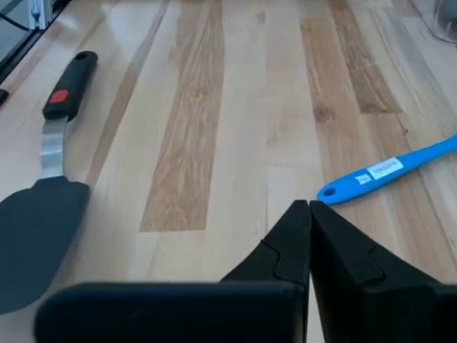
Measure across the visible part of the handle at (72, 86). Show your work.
True size: about 2.6 cm
Edge pixels: (59, 80), (83, 92)
Size in the image = sqrt((83 - 59)^2 + (92 - 80)^2) = 27 px
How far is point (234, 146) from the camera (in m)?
0.287
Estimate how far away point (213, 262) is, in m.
0.218
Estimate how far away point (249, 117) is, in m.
0.311
